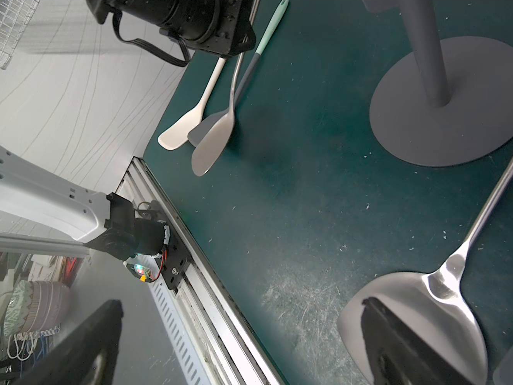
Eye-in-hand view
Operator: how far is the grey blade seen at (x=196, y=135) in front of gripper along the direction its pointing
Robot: 42.2 cm
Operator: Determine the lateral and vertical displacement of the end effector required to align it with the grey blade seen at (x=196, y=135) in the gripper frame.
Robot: Left 8.5 cm / down 9.2 cm
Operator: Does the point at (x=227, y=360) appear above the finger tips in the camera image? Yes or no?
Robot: No
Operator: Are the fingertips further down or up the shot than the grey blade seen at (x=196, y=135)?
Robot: Down
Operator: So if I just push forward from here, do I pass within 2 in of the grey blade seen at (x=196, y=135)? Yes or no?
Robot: No
